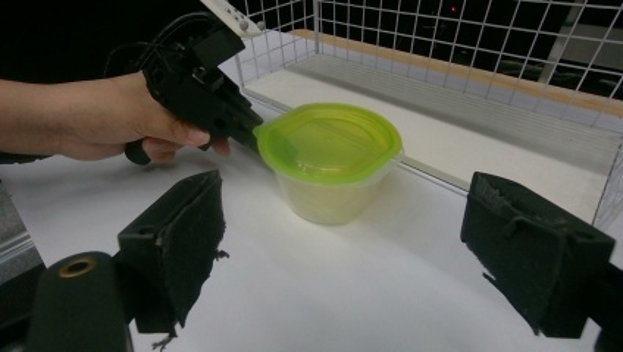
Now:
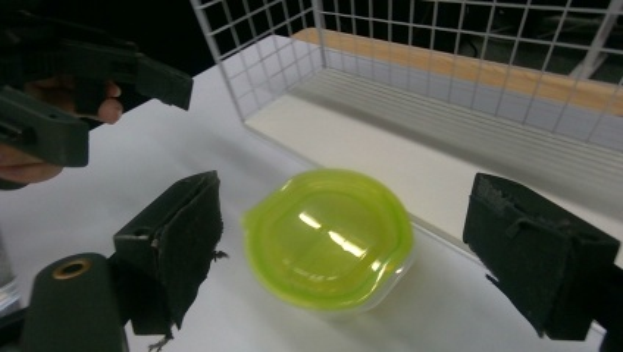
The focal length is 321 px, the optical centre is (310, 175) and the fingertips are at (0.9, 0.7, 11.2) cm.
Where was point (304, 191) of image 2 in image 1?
[309, 117]
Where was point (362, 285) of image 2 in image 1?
[358, 171]
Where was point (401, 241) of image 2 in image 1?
[392, 147]
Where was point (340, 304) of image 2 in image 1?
[341, 181]
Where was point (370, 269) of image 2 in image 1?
[366, 163]
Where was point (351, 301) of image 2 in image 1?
[351, 179]
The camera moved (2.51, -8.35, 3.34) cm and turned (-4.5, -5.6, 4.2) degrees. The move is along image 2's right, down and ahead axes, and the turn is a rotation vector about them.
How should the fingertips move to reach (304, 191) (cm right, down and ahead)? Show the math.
In image 1: (309, 117)
Lens distortion: small
With the camera's turn undone = (309, 117) rotated by (4.5, 5.6, -4.2) degrees = (335, 89)
Disparity in y = 89 - 191 = -102 px
Pixels from centre = 89 - 175 = -86 px
Depth = (focal length * move down - pixels from centre * move ahead) / disparity = (321 * (-8.35) - (-86) * 3.34) / (-102) = (-2680.35 - (-287.24)) / (-102) = -2393.11 / (-102) = 23.5 cm
Right of the camera = (x - centre x) * depth / focal length = (304 - 310) * 23.5 / 321 = -0.4 cm
Down from the camera = (y - centre y) * depth / focal length = (191 - 175) * 23.5 / 321 = 1.2 cm
From the fingertips = (right, down, depth) - fingertips = (-0.4, 1.2, 23.5) - (0.9, 0.7, 11.2) = (-1.3, 0.5, 12.3) cm
Would the fingertips close on that exact spot? no
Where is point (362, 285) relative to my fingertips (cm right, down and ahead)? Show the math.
In image 1: (358, 171)
Lens distortion: small
With the camera's turn undone = (358, 171) rotated by (4.5, 5.6, -4.2) degrees = (390, 141)
Disparity in y = 141 - 285 = -144 px
Pixels from centre = 141 - 175 = -34 px
Depth = (focal length * move down - pixels from centre * move ahead) / disparity = (321 * (-8.35) - (-34) * 3.34) / (-144) = (-2680.35 - (-113.56)) / (-144) = -2566.79 / (-144) = 17.8 cm
Right of the camera = (x - centre x) * depth / focal length = (362 - 310) * 17.8 / 321 = 2.9 cm
Down from the camera = (y - centre y) * depth / focal length = (285 - 175) * 17.8 / 321 = 6.1 cm
From the fingertips = (right, down, depth) - fingertips = (2.9, 6.1, 17.8) - (0.9, 0.7, 11.2) = (2.0, 5.4, 6.6) cm
Would the fingertips close on that exact spot? no
